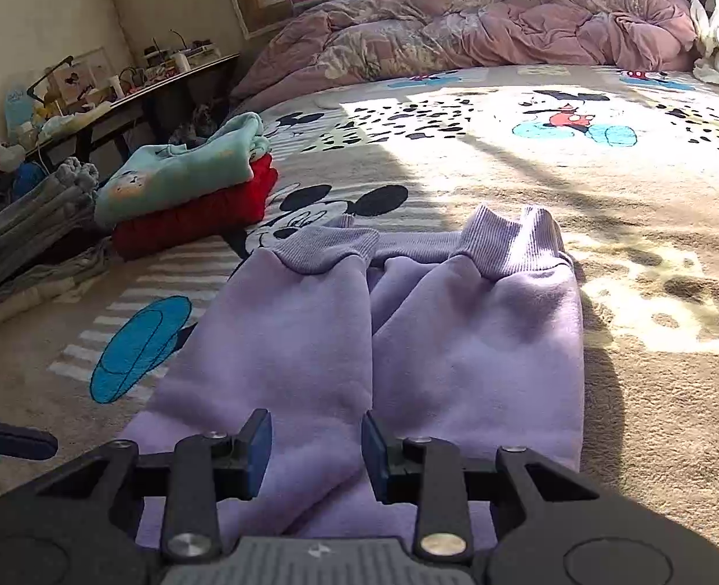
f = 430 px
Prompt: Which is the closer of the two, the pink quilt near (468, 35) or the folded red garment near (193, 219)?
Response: The folded red garment is closer.

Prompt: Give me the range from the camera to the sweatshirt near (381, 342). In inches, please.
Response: Depth: 8.7 in.

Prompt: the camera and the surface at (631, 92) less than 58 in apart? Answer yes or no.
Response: yes

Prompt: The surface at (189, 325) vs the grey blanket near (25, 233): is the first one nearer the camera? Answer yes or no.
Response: yes

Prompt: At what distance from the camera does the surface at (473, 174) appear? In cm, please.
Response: 44.3 cm, roughly.

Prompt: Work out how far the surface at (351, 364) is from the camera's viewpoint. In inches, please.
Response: Around 8.0 in.

